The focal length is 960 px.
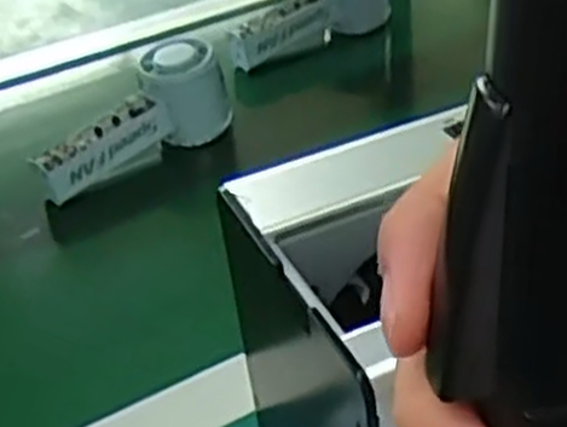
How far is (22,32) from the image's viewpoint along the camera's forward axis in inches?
34.90

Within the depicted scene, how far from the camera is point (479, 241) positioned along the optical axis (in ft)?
0.505

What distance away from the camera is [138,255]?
68.4 centimetres

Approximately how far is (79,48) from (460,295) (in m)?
0.711

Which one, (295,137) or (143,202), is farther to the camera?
(295,137)

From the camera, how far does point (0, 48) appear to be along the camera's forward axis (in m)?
0.864

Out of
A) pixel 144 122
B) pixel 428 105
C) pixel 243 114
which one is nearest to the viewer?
pixel 144 122

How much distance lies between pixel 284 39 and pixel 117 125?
181 mm

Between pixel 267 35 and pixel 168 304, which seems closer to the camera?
pixel 168 304

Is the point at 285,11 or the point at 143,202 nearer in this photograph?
the point at 143,202

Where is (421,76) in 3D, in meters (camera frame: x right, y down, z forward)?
(0.121, -0.120, 0.838)

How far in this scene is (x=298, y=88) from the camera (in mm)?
800

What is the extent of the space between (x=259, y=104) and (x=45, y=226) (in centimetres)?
21.9

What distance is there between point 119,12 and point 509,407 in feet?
2.632

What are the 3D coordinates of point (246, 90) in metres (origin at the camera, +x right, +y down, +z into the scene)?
(-0.030, -0.100, 0.793)

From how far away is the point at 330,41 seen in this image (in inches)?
32.12

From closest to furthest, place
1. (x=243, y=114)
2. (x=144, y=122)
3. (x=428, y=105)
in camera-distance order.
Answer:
(x=144, y=122), (x=243, y=114), (x=428, y=105)

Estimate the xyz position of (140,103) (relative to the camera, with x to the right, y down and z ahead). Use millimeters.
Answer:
(-98, -76, 679)

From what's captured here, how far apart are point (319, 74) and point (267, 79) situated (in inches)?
1.74

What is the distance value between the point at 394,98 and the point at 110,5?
0.953ft

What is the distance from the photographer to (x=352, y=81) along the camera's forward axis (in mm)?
813

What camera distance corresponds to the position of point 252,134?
2.433 ft

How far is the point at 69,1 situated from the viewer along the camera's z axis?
0.925 m
